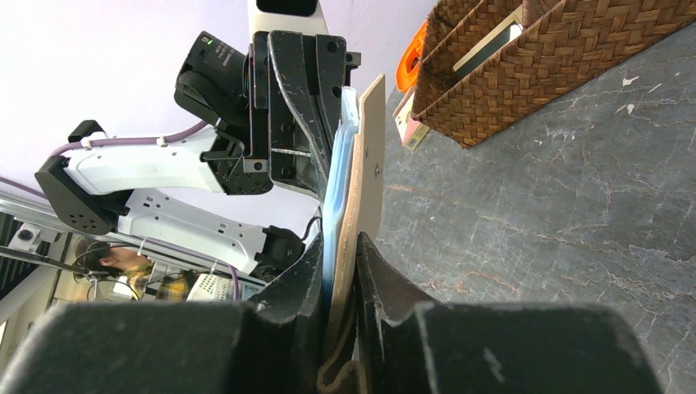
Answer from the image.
Using depth, how far is the surface at (599, 165) from the surface at (86, 158)?
1. 1042mm
2. 498mm
-> 2
Give the depth of the surface at (203, 20) relative to the camera.
1. 365mm
2. 688mm
-> 2
From the viewpoint of this shot, is the surface at (86, 158) under 200mm away?
1. Yes
2. No
-> 2
Next: the surface at (418, 277) or the surface at (599, 165), which is closer to the camera?
1. the surface at (418, 277)
2. the surface at (599, 165)
-> 2
